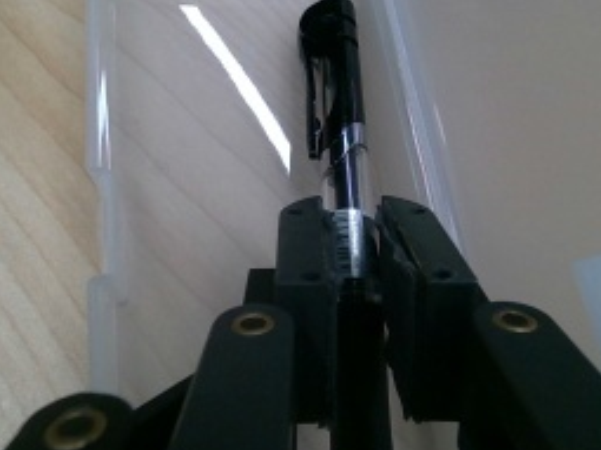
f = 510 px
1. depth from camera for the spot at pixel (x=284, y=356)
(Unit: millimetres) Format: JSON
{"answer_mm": 64}
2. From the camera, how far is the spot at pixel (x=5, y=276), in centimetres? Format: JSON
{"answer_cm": 11.0}
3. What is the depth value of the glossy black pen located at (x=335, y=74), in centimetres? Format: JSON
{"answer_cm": 10.8}
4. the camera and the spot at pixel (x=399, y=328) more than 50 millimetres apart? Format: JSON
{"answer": true}
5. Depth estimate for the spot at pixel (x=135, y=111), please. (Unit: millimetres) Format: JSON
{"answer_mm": 127}
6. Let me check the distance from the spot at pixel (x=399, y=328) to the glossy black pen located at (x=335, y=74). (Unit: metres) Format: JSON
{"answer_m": 0.056}
